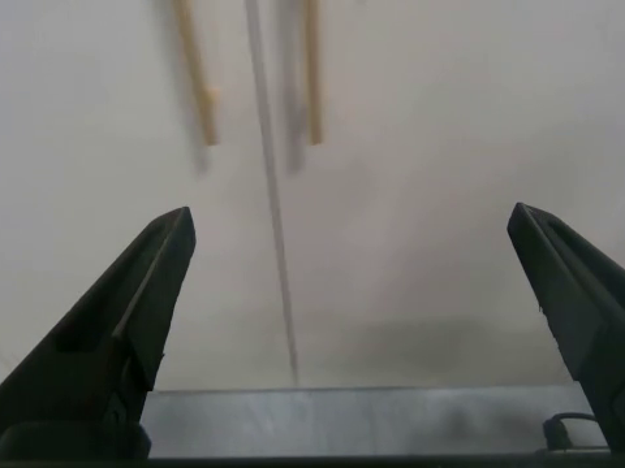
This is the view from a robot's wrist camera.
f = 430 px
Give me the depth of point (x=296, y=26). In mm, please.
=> 275 millimetres, roughly.
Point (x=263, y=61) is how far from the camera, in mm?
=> I'd say 290 millimetres.
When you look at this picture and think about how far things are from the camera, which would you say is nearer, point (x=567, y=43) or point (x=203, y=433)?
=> point (x=567, y=43)
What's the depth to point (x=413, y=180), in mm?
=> Point (x=413, y=180) sits about 371 millimetres away.
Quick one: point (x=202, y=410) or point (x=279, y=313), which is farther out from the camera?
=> Probably point (x=202, y=410).
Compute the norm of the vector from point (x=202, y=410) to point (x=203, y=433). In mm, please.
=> Best guess: 39 millimetres.
